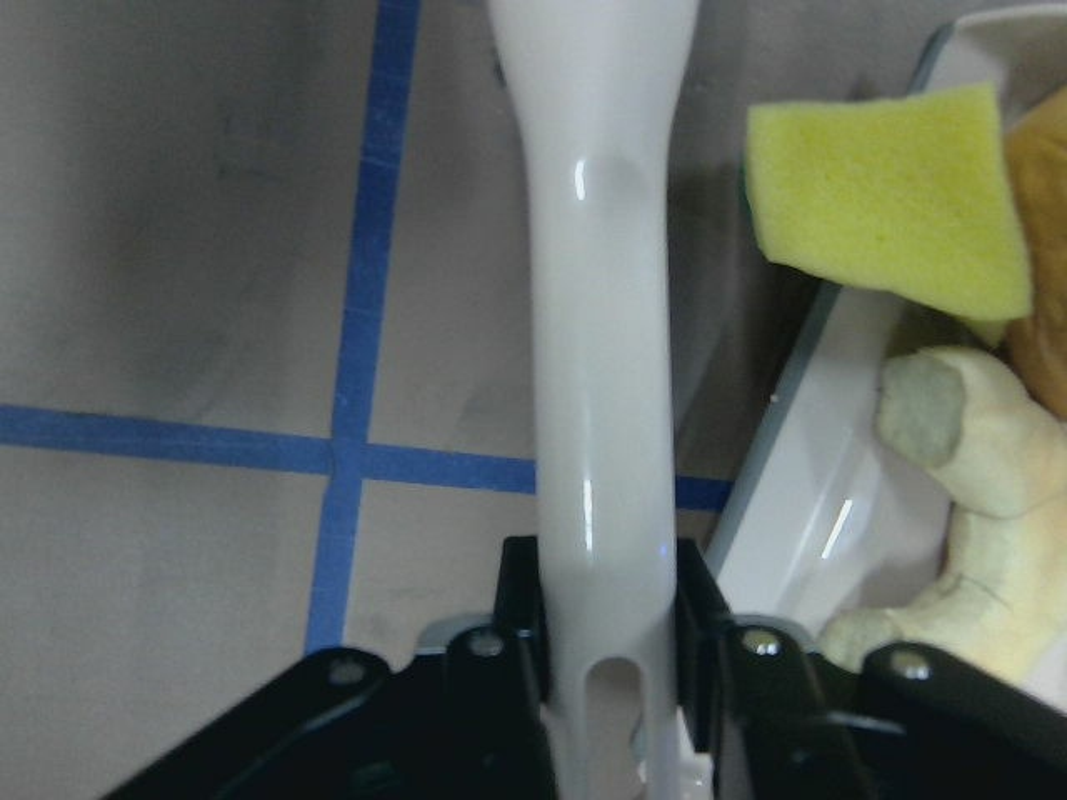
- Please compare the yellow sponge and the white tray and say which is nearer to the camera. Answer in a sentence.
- The nearer one is the yellow sponge.
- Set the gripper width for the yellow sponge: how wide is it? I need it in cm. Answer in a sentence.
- It measures about 5 cm.
